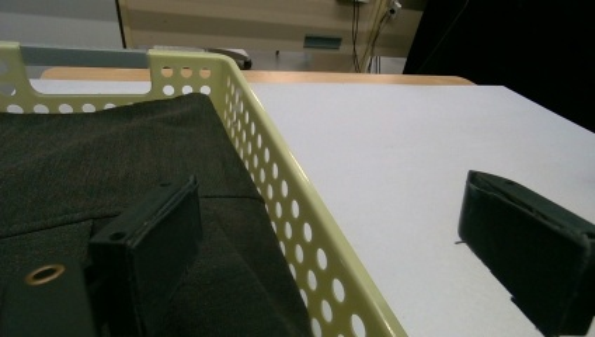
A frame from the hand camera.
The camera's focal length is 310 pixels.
1. Camera distance of the dark cloth at 105,162? Use cm. Round it.
About 16 cm.
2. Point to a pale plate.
I can't spot any pale plate.
3. Looking at this photo, what's the depth of the spot at 212,108? Use cm. Round it.
It's about 24 cm away.
4. What's the range from the camera to the spot at 230,183? Use cm. Round it.
That's 18 cm.
5. camera to the basket wall at 281,190 distance pls
Use cm. Round it.
Looks like 17 cm.
